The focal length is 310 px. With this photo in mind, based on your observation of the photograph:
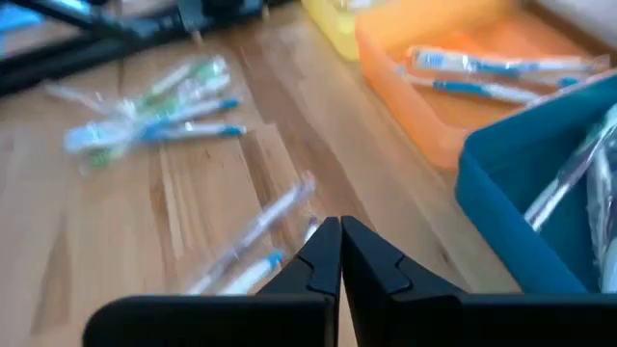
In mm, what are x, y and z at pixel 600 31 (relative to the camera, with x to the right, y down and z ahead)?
(311, -155, 338)

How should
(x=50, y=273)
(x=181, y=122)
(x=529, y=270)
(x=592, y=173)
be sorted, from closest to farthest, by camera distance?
(x=529, y=270), (x=592, y=173), (x=50, y=273), (x=181, y=122)

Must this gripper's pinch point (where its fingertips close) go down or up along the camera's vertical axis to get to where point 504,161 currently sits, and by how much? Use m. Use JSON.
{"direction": "up", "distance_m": 0.030}

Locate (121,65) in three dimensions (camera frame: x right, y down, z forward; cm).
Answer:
(-27.4, -15.4, 44.0)

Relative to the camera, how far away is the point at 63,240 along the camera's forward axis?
29.9cm

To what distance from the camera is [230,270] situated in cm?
26.3

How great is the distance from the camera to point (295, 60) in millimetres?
405

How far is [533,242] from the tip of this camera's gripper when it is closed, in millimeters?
153

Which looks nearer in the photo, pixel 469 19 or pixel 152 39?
pixel 469 19

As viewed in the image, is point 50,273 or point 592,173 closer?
point 592,173

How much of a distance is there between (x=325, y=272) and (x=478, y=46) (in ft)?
1.334

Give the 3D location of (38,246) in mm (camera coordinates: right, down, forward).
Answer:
(-266, 70, 298)

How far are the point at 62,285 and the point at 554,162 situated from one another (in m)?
0.456

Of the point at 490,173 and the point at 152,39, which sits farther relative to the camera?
the point at 152,39

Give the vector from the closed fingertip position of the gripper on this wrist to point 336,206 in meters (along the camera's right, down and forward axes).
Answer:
(0.010, 0.012, 0.176)

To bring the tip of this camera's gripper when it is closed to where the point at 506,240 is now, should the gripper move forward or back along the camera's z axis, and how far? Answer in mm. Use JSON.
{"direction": "forward", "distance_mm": 113}

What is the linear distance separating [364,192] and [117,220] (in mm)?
242

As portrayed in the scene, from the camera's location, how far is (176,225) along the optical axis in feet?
0.964

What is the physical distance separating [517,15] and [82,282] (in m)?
0.568

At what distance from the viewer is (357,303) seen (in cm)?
8.1

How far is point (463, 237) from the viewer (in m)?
0.257

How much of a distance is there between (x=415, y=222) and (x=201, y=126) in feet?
0.810

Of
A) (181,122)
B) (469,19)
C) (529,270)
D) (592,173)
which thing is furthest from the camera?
(469,19)

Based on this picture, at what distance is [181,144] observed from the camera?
1.143 feet

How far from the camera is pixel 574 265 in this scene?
0.763 feet

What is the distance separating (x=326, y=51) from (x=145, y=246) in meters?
0.309

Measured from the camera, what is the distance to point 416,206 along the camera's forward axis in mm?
276
